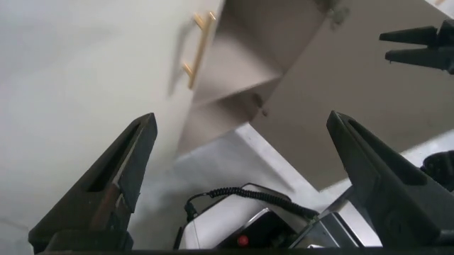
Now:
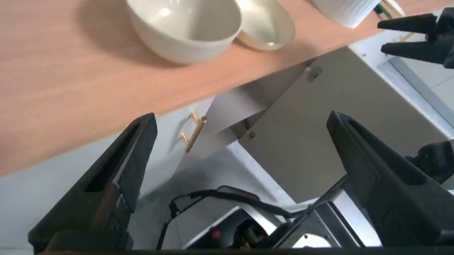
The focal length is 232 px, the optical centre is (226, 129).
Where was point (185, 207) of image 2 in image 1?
[204, 208]
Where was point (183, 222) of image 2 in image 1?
[202, 224]
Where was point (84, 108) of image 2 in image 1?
out of view
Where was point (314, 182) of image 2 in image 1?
hidden
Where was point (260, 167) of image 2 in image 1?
[288, 168]
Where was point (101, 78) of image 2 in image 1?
out of view
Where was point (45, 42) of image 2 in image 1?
out of view
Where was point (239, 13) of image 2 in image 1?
out of view
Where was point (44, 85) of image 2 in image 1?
out of view
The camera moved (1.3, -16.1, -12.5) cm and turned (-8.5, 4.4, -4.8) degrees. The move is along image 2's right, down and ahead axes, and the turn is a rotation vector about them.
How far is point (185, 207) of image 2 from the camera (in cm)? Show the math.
In image 1: (204, 208)
Lens distortion: small
With the camera's turn undone = (204, 208) rotated by (8.5, -4.4, 4.8) degrees = (182, 169)
Parallax in y = 169 - 207 = -38 px
Pixels from centre = 169 - 129 = 40 px
Depth = (focal length * move down - pixels from centre * move ahead) / parallax = (232 * (-16.1) - 40 * (-12.5)) / (-38) = (-3735.2 - (-500)) / (-38) = -3235.2 / (-38) = 85.1 cm
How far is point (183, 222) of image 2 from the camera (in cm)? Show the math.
In image 1: (202, 224)
Lens distortion: small
With the camera's turn undone = (202, 224) rotated by (8.5, -4.4, 4.8) degrees = (179, 184)
Parallax in y = 184 - 222 = -38 px
Pixels from centre = 184 - 129 = 55 px
Depth = (focal length * move down - pixels from centre * move ahead) / parallax = (232 * (-16.1) - 55 * (-12.5)) / (-38) = (-3735.2 - (-687.5)) / (-38) = -3047.7 / (-38) = 80.2 cm
